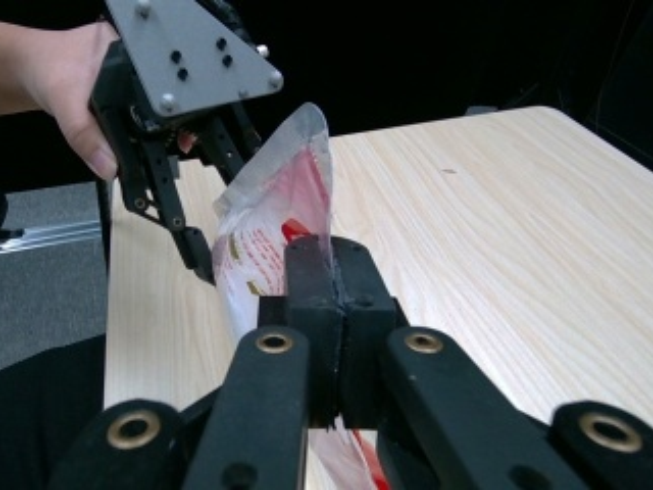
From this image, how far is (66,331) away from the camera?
104.5 cm

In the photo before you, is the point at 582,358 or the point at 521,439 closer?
the point at 521,439

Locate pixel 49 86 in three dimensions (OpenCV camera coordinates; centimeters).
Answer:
(-15.5, -8.9, 23.3)

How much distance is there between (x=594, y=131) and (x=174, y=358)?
152.9 cm

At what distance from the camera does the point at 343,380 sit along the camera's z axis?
84 millimetres

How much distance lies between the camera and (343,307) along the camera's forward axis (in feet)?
0.274

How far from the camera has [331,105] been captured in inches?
52.68

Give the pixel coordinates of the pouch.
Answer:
[270, 215]

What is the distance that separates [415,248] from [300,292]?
0.357 m

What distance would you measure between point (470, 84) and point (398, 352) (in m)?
1.612

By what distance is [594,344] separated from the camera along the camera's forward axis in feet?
1.189

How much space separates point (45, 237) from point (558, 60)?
1.612 m

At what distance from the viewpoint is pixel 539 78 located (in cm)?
144.0

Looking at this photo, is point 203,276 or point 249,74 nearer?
point 249,74

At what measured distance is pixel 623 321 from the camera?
0.379 meters

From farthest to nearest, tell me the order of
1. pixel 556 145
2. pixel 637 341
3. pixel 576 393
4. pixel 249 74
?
pixel 556 145, pixel 637 341, pixel 576 393, pixel 249 74

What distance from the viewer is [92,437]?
0.174 feet

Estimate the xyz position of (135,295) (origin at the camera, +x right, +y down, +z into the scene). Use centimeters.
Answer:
(-16.8, 4.4, 37.5)
